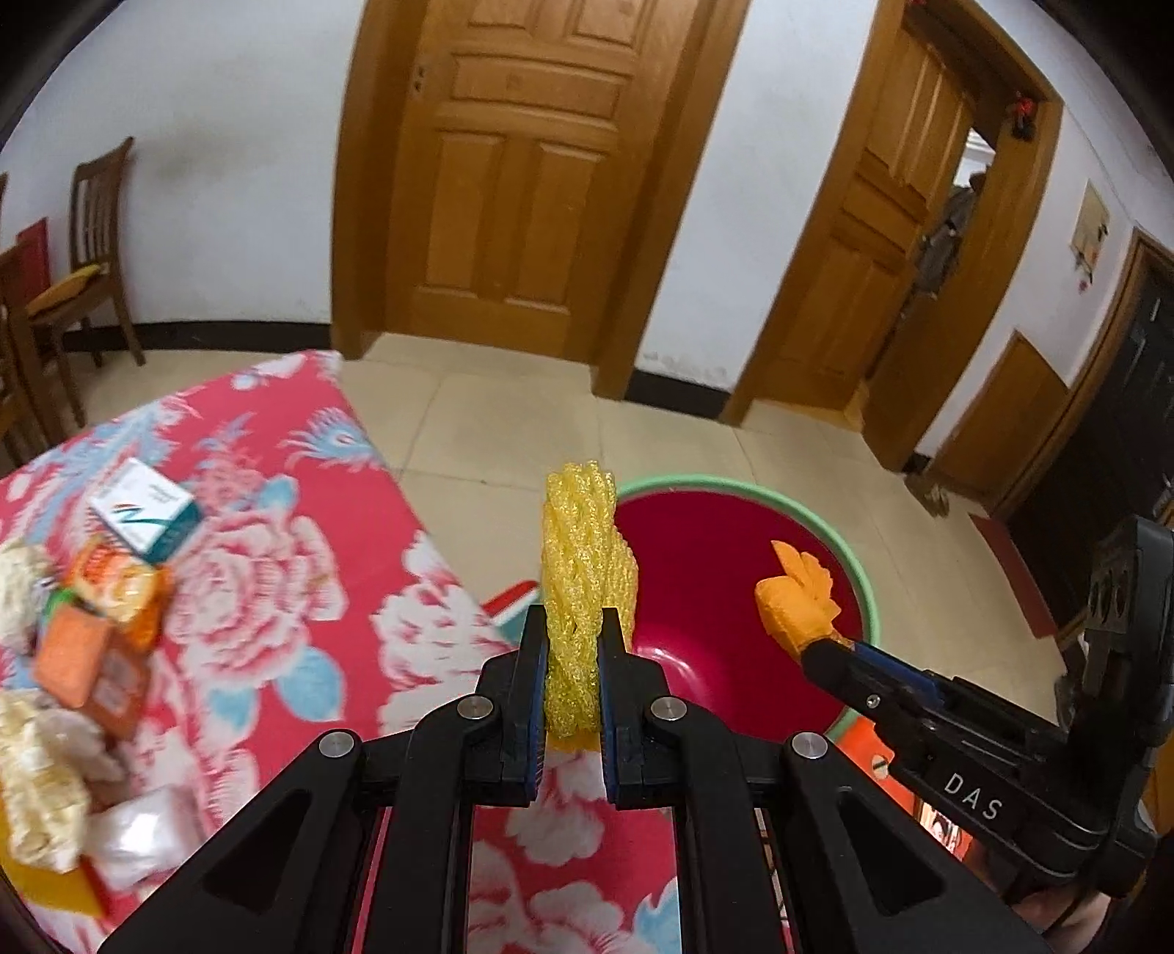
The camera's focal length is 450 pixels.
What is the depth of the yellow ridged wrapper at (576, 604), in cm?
12.4
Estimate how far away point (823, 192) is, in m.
0.919
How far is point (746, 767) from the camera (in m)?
0.064
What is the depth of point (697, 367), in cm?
137.8
